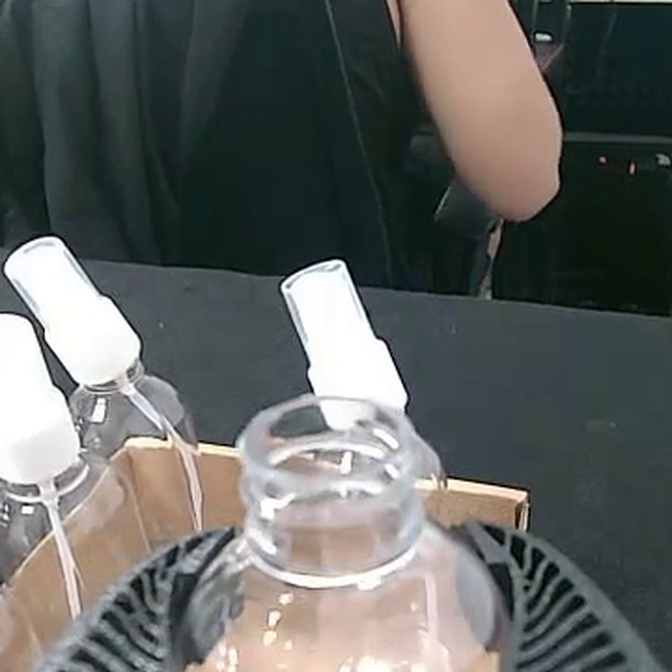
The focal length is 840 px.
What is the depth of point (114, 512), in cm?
24.6
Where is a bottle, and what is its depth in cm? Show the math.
Location: (120, 404)
Edge pixels: (14, 252), (200, 520)
Apparent size = √((200 − 14)² + (520 − 252)²) = 326 px
True size ≈ 10.5 cm
Distance from the camera = focal length × true size / apparent size = 840 × 10.5 / 326 = 27.1 cm
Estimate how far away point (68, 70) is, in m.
0.534
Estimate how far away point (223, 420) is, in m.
0.381
